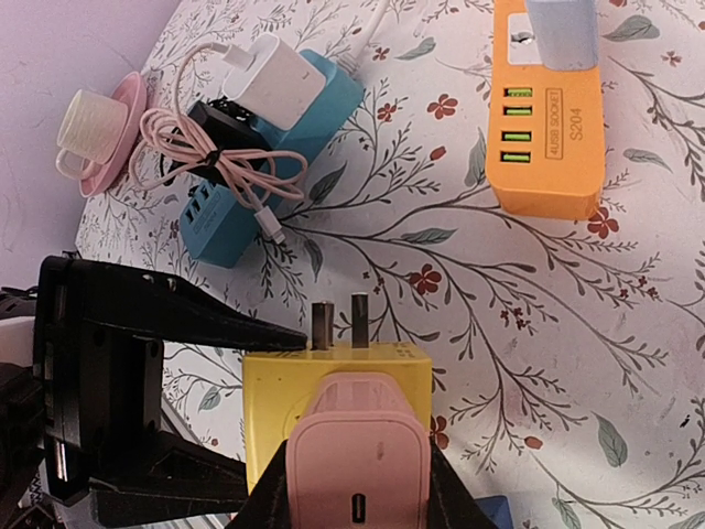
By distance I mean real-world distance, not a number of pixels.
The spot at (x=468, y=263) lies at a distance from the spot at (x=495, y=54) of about 0.100 m.
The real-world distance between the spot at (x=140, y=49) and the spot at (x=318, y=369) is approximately 0.708 m.
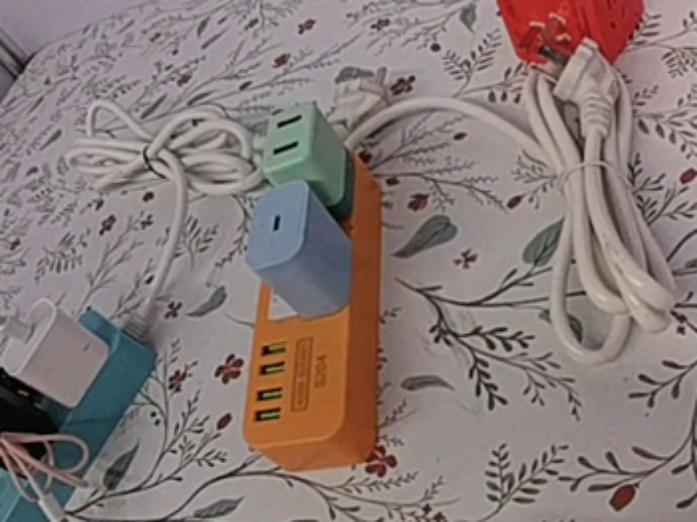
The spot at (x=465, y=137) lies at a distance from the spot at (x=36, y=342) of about 0.248 m.
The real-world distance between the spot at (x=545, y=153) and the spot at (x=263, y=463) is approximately 0.195 m.
